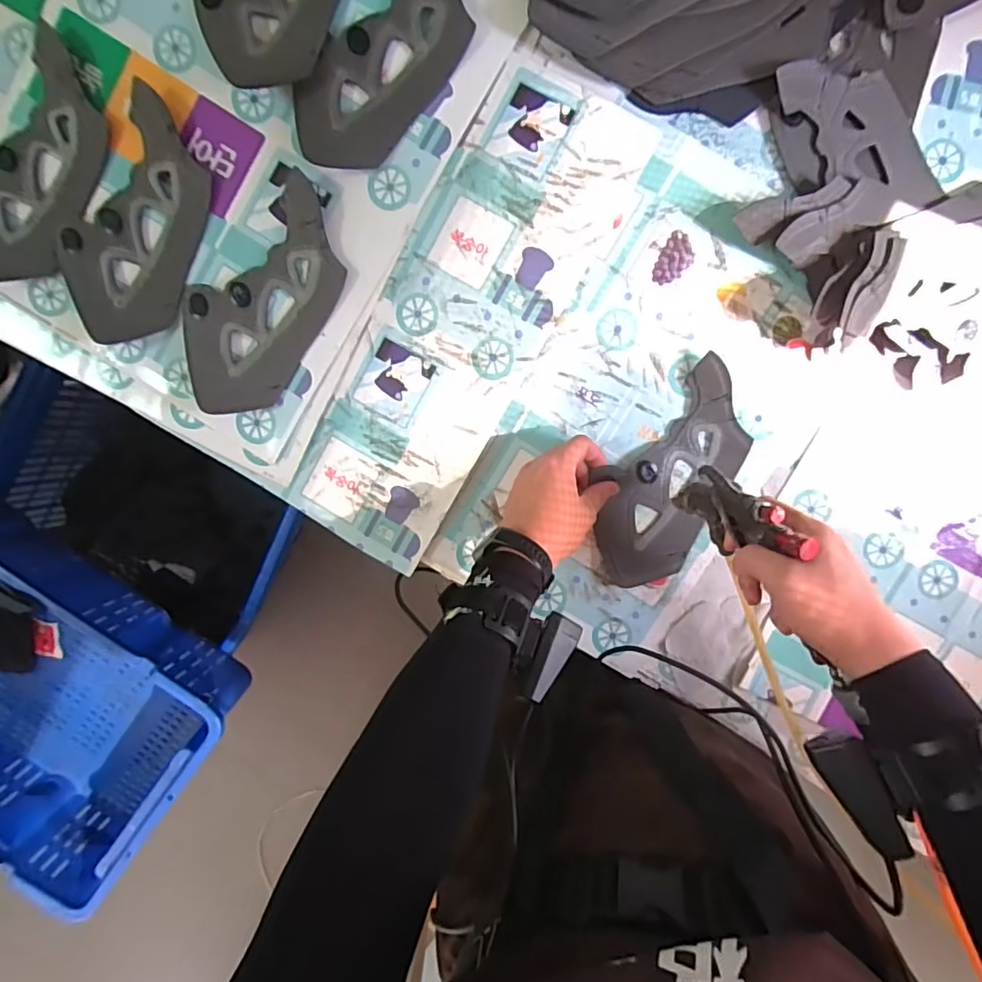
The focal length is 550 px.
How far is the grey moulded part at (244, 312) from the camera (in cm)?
52.3
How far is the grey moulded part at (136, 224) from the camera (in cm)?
52.7
